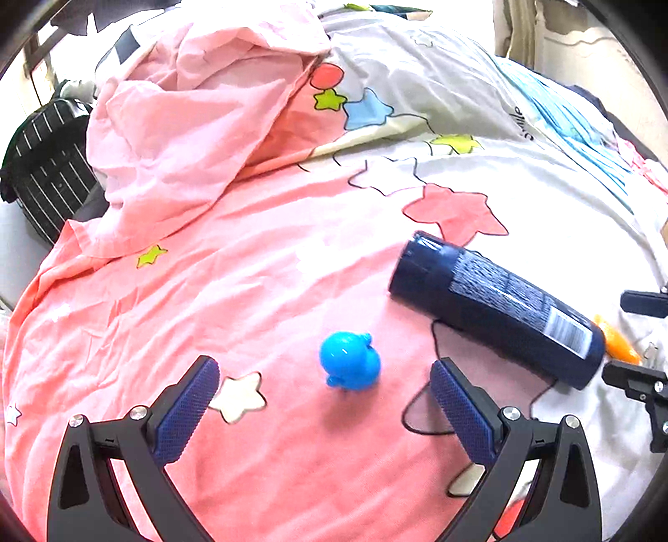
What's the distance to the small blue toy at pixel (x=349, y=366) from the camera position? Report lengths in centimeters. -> Approx. 9.9 cm
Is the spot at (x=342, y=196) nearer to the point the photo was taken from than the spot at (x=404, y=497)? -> No
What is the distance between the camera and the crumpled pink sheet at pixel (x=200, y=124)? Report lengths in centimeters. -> Approx. 19.6 cm
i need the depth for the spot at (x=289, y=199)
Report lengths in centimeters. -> Approx. 20.8 cm
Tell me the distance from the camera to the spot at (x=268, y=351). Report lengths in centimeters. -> Approx. 13.2 cm
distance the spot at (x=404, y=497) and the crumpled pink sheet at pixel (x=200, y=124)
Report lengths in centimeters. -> Approx. 31.8 cm
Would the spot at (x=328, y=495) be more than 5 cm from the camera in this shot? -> Yes
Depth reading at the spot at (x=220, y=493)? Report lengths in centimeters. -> Approx. 8.8 cm
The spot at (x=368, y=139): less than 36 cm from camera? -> Yes
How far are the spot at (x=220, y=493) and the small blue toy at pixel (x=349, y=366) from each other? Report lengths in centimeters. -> Approx. 9.3 cm
